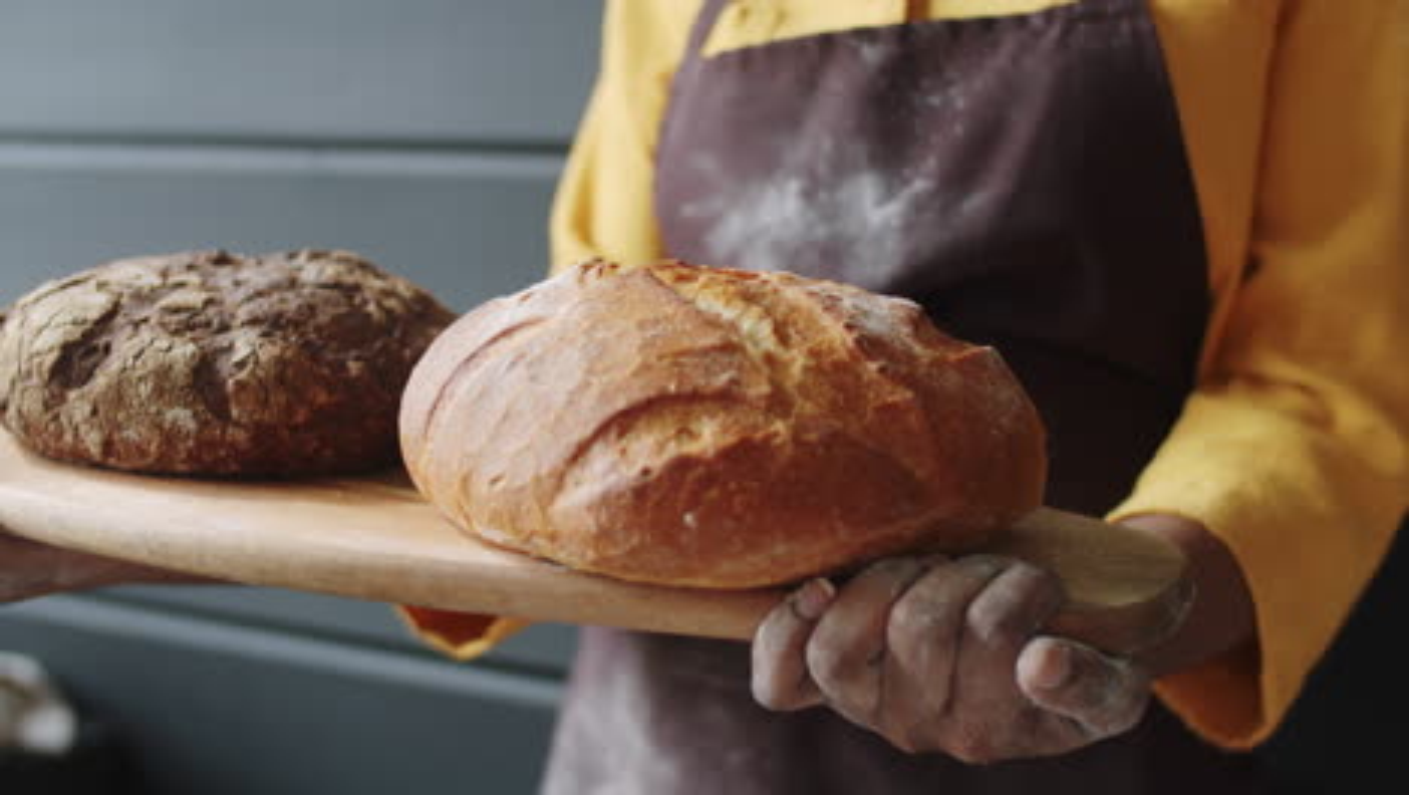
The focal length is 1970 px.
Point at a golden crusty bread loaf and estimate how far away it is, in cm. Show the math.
Position in the image: (715, 426)
Endpoints: (401, 414), (1040, 444)
Span in pixels = √((1040 - 401)² + (444 - 414)²) = 640 px
True span ≈ 22.0 cm
Depth = focal length · true span / span in pixels = 1970 · 22.0 / 640 = 67.7 cm
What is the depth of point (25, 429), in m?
0.806
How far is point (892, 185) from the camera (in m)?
0.875
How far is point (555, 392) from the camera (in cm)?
68.4
